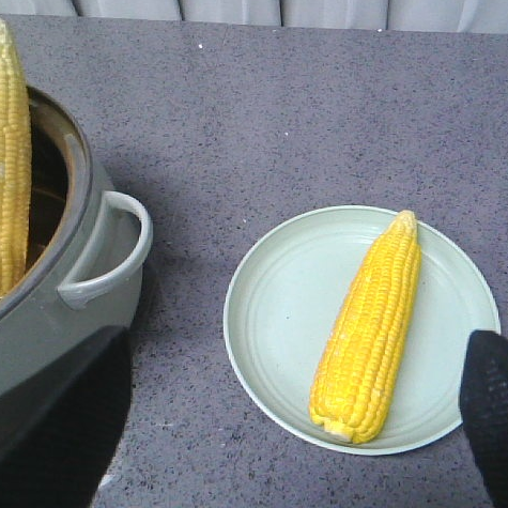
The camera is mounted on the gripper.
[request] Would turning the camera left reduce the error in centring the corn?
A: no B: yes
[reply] A
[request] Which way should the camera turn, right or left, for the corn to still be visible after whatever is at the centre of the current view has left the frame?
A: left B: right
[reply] B
